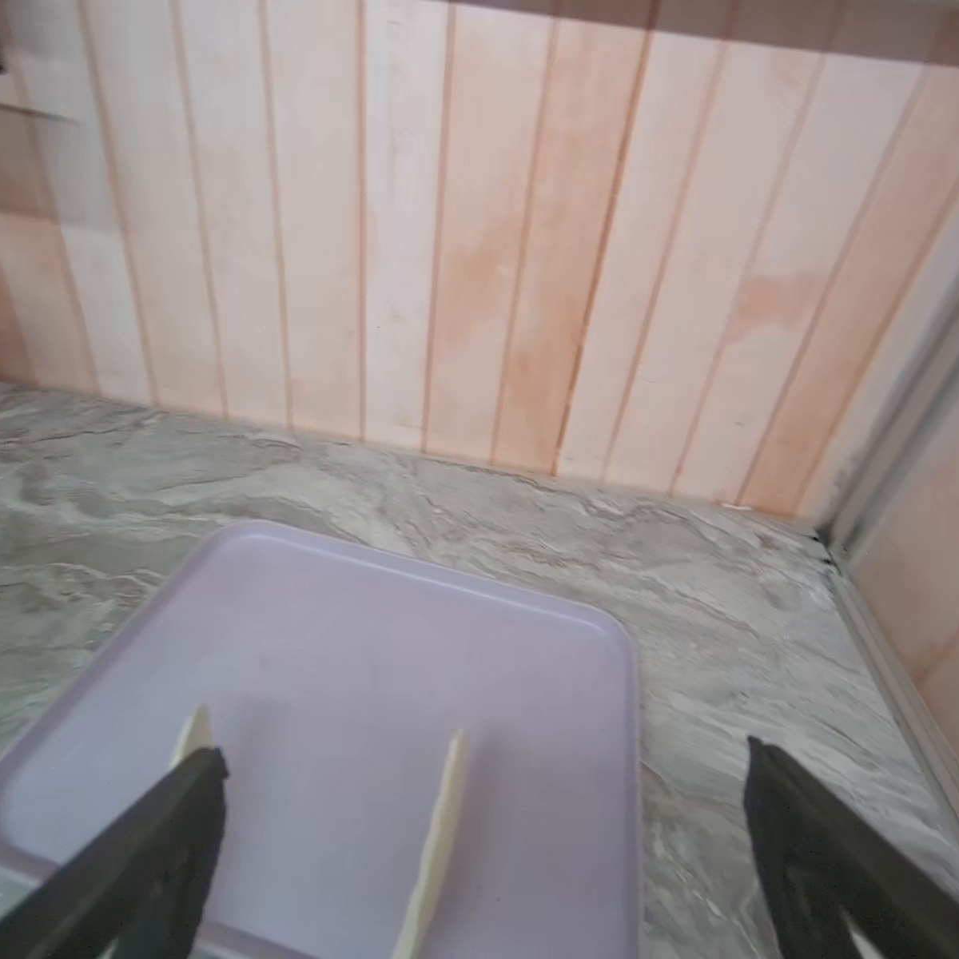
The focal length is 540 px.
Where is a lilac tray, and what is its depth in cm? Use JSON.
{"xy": [342, 650], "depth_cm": 34.3}
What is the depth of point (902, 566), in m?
0.456
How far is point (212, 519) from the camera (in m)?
0.427
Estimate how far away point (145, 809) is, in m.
0.069
